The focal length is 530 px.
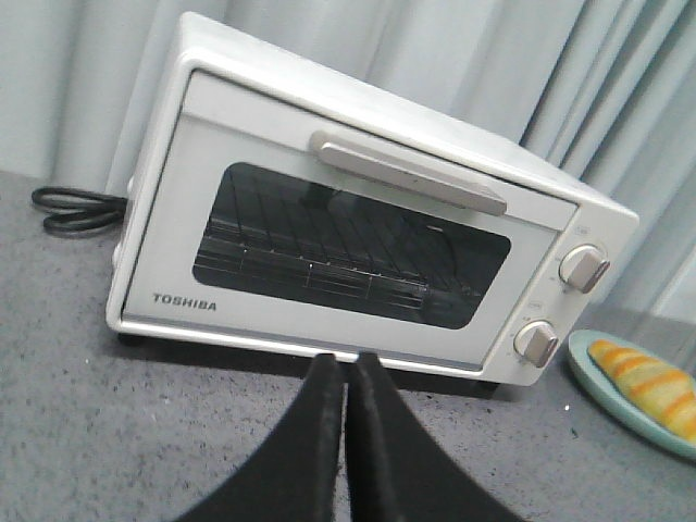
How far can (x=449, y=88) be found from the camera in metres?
0.620

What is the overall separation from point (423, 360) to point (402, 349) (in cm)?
2.0

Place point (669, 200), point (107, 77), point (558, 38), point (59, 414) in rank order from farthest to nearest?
point (669, 200) > point (558, 38) > point (107, 77) > point (59, 414)

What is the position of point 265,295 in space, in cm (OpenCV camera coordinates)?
(-5.8, 3.9, 37.2)

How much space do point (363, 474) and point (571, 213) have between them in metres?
0.368

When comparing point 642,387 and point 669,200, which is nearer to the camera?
point 642,387

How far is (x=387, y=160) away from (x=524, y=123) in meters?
0.445

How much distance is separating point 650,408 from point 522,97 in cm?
38.9

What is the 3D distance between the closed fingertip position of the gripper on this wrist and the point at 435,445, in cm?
4.0

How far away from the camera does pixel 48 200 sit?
1.639 ft

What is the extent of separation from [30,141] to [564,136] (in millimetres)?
641

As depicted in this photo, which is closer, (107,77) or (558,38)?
(107,77)

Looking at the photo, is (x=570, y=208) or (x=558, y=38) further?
(x=558, y=38)

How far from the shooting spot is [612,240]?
42.5 centimetres

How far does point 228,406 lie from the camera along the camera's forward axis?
14.31 inches

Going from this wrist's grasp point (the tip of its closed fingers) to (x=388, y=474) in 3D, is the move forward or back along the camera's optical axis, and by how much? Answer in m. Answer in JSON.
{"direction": "back", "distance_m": 0.047}

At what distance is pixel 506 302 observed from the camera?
1.418 ft

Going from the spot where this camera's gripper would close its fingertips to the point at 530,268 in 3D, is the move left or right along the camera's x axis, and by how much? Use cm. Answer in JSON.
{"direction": "right", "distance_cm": 14.2}

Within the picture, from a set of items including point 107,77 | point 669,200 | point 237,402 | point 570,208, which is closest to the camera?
point 237,402

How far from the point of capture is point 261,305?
373 millimetres

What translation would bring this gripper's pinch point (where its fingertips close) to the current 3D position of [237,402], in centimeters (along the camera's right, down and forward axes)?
(-7.6, 7.9, 25.2)

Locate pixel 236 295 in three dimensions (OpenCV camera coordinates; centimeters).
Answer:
(-7.6, 3.8, 36.4)

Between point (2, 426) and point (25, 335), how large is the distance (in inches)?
3.11

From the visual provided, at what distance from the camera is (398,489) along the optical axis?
6.6 centimetres

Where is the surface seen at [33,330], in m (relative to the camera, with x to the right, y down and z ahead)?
(-0.211, 0.060, 0.362)

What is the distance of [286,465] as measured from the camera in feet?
0.234

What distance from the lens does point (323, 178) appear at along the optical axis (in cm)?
34.0
